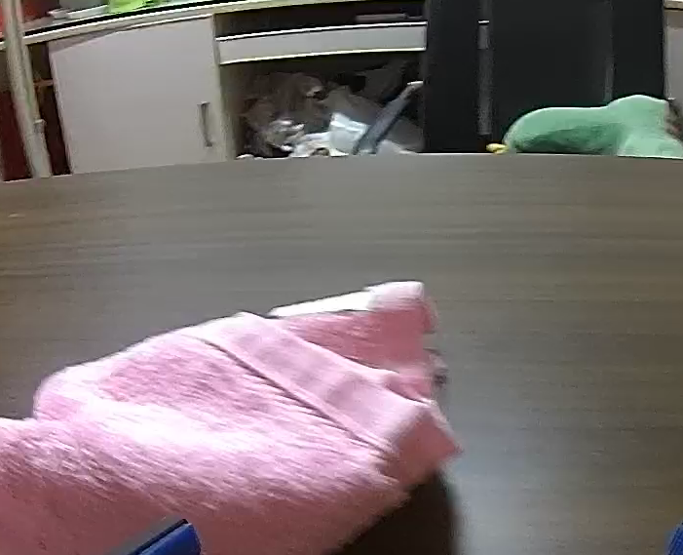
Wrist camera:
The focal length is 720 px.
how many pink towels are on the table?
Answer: there's just one pink towel.
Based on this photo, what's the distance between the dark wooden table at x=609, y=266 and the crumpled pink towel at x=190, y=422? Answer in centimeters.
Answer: approximately 26.8 cm
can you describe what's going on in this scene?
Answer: a fuzzy pink towel lies bunched up on a dark wood-grain table, with bits of blue showing at the bottom edge of the view. behind the table there are pale cabinets, an open shelf stuffed with messy items, and something green and soft-looking in front of a black panel.
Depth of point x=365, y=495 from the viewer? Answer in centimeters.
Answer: approximately 19.5 cm
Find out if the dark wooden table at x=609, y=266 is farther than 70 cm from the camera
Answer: nope
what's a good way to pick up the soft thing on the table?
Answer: pinch a raised fold of the fabric and lift it slowly so it doesn't drag.
